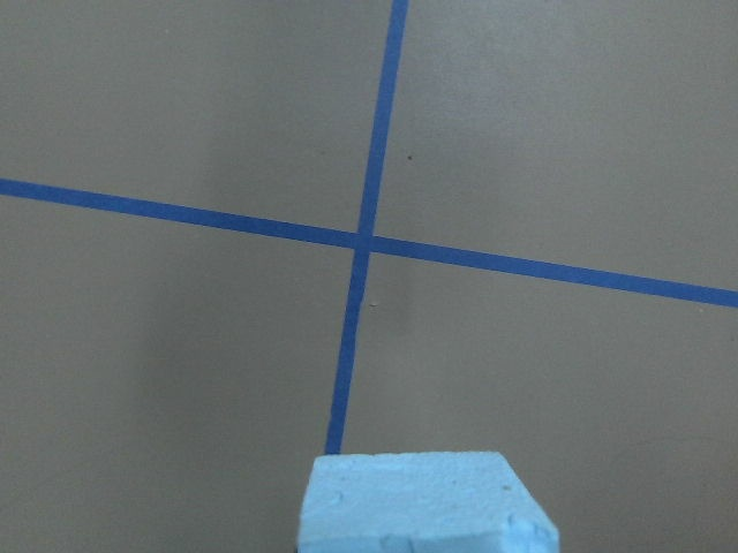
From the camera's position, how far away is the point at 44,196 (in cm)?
33.7

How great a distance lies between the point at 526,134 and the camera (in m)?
0.332

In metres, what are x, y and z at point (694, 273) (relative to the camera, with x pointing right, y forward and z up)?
(0.204, 0.332, 0.001)

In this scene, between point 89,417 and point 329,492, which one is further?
point 89,417

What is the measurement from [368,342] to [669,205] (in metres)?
0.207

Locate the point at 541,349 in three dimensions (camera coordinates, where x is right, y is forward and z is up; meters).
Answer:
(0.108, 0.334, -0.047)

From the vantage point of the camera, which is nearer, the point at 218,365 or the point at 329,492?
the point at 329,492

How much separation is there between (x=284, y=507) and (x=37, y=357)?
0.184 m

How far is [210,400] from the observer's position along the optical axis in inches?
13.27

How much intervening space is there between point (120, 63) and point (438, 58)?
200 millimetres

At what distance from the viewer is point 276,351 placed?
0.336 metres

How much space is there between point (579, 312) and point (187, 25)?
0.305 meters

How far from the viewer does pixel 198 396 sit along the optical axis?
337 millimetres

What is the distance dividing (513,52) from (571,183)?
9.0 cm

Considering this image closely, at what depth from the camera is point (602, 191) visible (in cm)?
33.2

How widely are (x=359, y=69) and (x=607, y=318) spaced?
0.220 meters

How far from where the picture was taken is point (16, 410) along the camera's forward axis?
0.339 metres

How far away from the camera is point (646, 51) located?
330mm

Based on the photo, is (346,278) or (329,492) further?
(346,278)

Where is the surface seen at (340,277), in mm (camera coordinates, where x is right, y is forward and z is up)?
(-18, 335, -2)

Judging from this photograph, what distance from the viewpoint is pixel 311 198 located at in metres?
0.334
